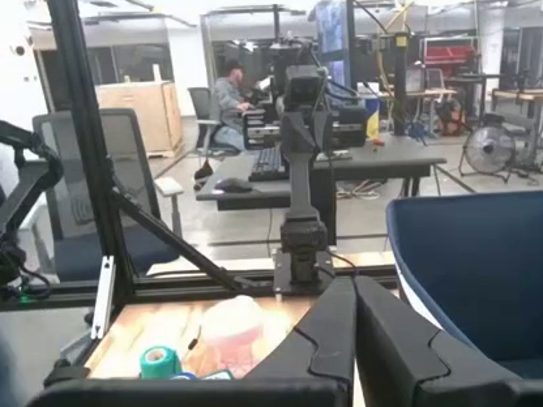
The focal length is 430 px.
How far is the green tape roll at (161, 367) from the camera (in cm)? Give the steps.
Real span ≈ 5.4 cm
Opposite edges: (140, 362), (179, 362)
Span in pixels = 179 - 140 = 39 px
Distance = focal length · real span / span in pixels = 430 · 5.4 / 39 = 59.5 cm
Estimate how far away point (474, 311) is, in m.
0.61
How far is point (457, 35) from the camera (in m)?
3.82
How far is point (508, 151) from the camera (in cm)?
290.8
